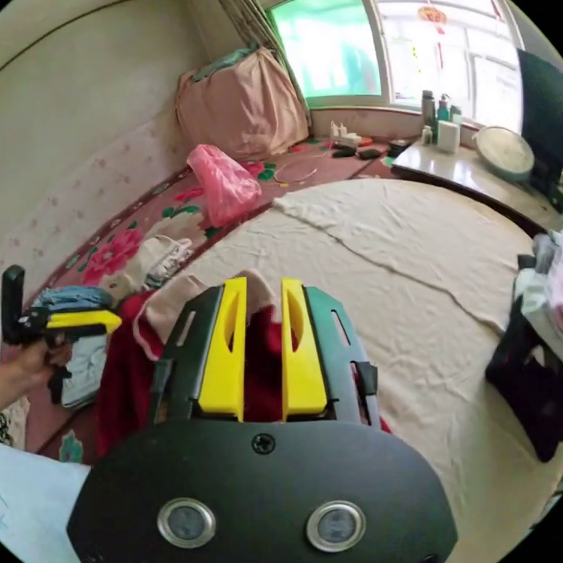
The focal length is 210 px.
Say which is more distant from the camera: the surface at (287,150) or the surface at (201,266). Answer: surface at (287,150)
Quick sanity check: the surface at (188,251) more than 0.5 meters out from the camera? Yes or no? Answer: Yes
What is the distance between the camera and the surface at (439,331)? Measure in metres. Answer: 0.37
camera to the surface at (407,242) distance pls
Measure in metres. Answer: 0.54
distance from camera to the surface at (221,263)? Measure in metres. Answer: 0.64
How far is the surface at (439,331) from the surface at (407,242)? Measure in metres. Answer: 0.27
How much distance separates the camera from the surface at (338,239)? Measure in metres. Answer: 0.60
